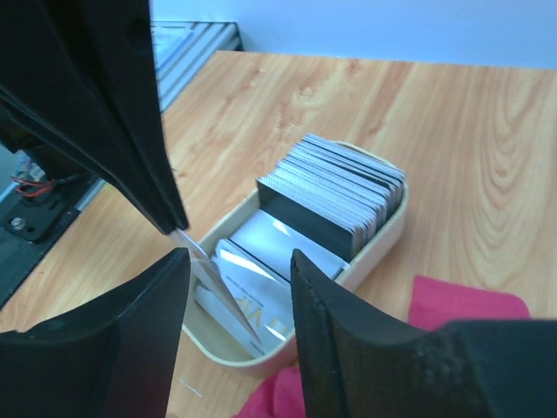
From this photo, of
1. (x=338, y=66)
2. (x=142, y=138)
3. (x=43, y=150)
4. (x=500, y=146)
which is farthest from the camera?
(x=338, y=66)

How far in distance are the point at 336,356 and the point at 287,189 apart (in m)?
0.210

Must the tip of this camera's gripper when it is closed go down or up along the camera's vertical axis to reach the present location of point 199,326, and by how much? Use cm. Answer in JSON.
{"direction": "down", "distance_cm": 6.5}

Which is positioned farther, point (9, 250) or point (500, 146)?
point (9, 250)

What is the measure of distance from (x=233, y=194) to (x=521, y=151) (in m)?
0.250

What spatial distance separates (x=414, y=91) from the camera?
39.3 centimetres

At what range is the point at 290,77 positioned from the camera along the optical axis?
45.1 centimetres

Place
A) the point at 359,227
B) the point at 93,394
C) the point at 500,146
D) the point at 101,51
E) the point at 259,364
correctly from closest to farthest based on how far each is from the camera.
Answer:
1. the point at 93,394
2. the point at 101,51
3. the point at 259,364
4. the point at 359,227
5. the point at 500,146

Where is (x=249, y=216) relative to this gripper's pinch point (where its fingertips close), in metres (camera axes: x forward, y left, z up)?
(0.158, 0.008, 0.013)

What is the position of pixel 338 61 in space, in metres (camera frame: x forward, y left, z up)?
(0.450, -0.071, 0.176)

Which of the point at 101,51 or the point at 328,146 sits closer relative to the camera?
the point at 101,51

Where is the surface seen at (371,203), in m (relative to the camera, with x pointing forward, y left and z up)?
(0.251, -0.060, 0.004)

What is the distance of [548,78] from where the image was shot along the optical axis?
366mm

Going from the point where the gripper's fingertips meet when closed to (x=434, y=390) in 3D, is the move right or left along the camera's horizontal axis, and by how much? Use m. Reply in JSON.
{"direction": "right", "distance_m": 0.033}

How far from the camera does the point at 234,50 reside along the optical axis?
1.846ft

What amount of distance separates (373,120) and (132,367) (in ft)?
1.143

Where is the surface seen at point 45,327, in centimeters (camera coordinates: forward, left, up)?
(6.9, 4.5, -2.3)

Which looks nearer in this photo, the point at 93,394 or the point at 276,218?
the point at 93,394

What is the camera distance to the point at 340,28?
0.477 metres

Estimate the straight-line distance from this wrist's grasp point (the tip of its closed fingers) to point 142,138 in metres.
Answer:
0.060

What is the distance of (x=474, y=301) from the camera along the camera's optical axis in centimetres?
25.1

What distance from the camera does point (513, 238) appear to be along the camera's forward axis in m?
0.281

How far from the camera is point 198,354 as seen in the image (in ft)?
0.897

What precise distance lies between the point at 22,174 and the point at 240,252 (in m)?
0.335

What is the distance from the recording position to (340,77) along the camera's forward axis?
0.431 metres

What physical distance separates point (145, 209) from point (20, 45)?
0.215ft

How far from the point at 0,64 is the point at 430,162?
12.74 inches
